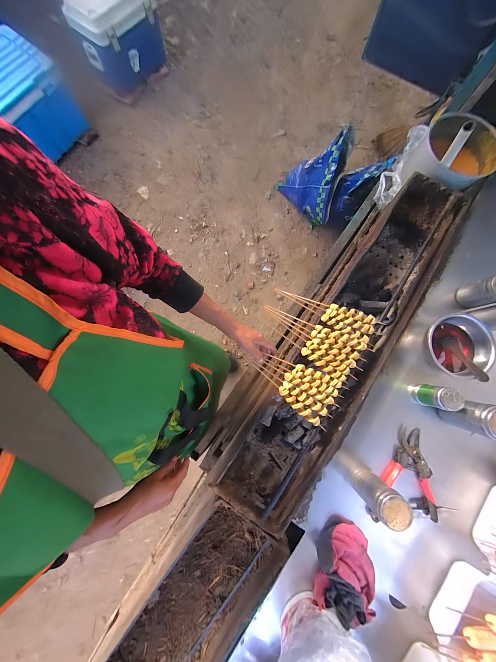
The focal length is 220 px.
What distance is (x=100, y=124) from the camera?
4.133 ft

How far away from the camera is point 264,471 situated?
0.586 m

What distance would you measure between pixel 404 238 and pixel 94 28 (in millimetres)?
1787

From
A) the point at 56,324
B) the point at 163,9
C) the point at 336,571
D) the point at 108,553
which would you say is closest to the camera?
the point at 56,324

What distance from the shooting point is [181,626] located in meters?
0.524

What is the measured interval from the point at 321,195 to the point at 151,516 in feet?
6.315

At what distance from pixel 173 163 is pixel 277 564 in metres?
1.912

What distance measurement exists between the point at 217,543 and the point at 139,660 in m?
0.302

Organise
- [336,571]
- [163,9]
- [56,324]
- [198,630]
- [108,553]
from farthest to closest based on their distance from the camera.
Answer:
[163,9]
[108,553]
[198,630]
[336,571]
[56,324]

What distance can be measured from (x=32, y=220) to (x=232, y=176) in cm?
161.2

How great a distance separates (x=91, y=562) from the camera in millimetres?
1140

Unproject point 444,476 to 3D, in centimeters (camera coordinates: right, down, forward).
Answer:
(50.2, 37.1, 55.1)

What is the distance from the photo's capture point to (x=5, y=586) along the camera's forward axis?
17.6cm

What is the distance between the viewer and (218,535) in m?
0.559

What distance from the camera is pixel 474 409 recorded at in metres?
0.471

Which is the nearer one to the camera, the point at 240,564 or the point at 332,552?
the point at 332,552

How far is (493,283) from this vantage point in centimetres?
50.4

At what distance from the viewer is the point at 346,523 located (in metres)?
0.509

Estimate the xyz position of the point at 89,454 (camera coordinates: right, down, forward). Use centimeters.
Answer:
(-15.8, 12.3, 21.6)

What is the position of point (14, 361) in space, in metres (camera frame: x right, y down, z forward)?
(-0.163, 0.021, 0.151)

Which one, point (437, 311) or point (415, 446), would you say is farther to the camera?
point (437, 311)

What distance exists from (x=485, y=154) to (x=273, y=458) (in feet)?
3.722

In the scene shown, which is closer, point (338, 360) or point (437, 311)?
point (338, 360)
